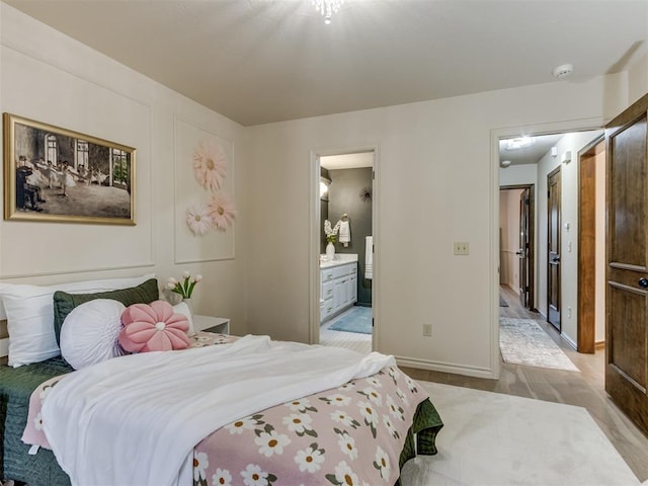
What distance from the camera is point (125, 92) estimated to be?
2.50 meters

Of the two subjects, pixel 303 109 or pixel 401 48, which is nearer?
pixel 401 48

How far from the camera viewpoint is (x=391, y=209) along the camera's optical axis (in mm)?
3277

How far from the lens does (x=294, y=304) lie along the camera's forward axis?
370 centimetres

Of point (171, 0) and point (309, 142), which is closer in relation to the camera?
point (171, 0)

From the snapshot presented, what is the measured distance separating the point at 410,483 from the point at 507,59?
2742mm

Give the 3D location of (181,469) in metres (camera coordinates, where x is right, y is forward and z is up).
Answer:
(-0.49, 1.15, -0.78)

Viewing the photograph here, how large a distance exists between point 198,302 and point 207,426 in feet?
7.15

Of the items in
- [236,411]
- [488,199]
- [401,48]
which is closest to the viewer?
[236,411]

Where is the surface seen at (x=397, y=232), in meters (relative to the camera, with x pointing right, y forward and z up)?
(0.71, 3.25, 0.10)

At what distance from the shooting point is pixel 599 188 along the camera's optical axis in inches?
142

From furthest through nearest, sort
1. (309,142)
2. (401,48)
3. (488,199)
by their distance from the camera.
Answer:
(309,142) → (488,199) → (401,48)

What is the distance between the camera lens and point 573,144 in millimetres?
3830

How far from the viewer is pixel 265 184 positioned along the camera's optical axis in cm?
380

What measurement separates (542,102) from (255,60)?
7.67ft

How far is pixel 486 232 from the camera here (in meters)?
2.96

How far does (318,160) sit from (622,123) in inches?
98.4

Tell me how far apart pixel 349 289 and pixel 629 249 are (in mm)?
3904

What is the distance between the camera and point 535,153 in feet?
16.5

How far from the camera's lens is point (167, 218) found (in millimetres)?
2871

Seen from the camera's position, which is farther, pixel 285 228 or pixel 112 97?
pixel 285 228

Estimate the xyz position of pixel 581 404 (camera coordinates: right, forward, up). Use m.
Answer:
(1.88, 2.45, -1.18)

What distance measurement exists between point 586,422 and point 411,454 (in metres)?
1.37
